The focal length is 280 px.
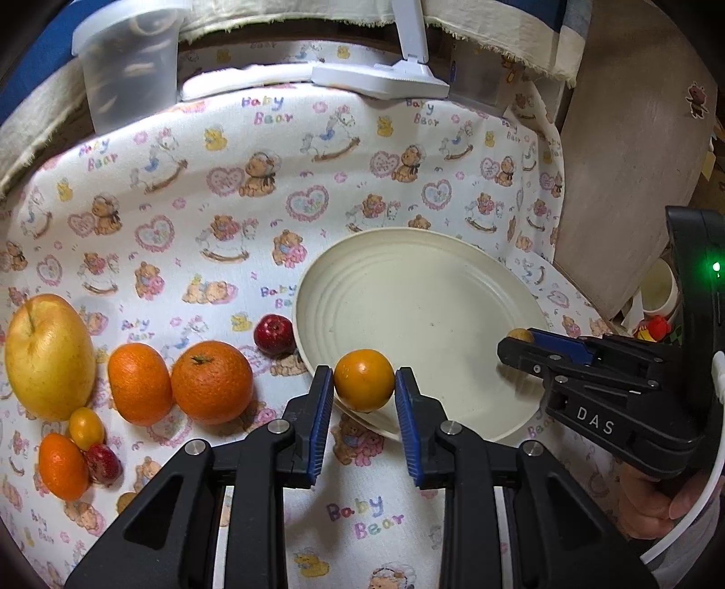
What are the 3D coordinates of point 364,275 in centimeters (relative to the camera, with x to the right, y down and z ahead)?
(0.3, -2.3, 23.0)

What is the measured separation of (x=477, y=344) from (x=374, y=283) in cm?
9.5

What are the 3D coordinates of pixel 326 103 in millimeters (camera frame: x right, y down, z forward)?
(-26, -147, 167)

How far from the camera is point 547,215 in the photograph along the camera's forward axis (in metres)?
0.309

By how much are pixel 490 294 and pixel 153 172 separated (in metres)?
0.292

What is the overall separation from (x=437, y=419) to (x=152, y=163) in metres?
0.223

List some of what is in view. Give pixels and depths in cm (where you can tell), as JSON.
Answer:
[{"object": "small red fruit", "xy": [273, 334], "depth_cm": 17.0}, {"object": "clear plastic tub", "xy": [127, 63]}, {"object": "small orange fruit", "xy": [363, 379], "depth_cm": 11.1}, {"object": "bear-print cloth", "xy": [217, 190], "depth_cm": 17.8}, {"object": "cream plate", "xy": [421, 290], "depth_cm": 22.8}, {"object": "yellow apple", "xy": [47, 356]}]

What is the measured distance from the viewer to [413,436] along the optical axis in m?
0.075

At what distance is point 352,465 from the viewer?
13.7 centimetres

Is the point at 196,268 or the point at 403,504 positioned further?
the point at 196,268

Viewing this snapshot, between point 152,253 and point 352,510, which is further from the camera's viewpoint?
point 152,253

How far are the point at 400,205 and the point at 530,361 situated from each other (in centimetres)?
18.3

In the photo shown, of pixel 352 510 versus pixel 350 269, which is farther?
pixel 350 269

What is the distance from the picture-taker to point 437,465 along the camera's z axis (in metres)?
0.064

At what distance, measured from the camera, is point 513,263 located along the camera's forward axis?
325 millimetres

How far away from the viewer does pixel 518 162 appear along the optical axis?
26.6 centimetres

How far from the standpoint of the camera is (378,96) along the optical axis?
0.169 m

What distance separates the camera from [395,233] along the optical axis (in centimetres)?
24.9
